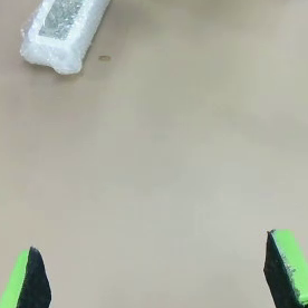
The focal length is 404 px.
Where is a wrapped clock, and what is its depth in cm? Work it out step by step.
Location: (69, 14)
Edges: (41, 2), (98, 27)
Apparent size = sqrt((98 - 41)^2 + (27 - 2)^2) = 62 px
True size: about 8.7 cm
Depth = focal length * true size / apparent size = 404 * 8.7 / 62 = 56.7 cm
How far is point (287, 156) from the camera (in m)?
0.482
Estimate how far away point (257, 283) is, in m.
0.433
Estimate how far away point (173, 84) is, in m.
0.526
